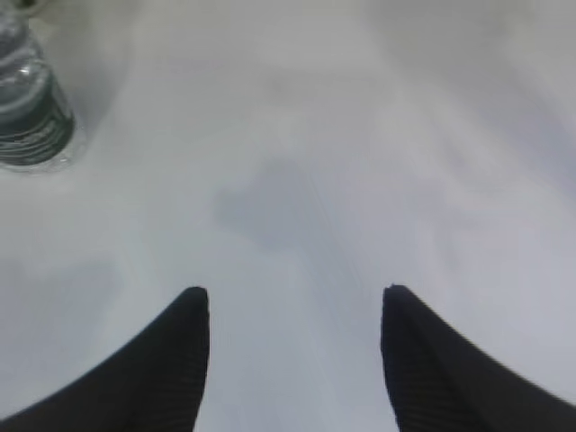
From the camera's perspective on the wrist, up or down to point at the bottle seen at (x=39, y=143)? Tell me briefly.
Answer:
I'd say up.
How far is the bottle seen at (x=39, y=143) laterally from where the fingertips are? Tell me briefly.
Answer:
Estimate: 5.8 inches left.
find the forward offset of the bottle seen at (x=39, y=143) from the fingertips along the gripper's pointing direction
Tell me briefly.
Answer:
It's 5.9 inches.
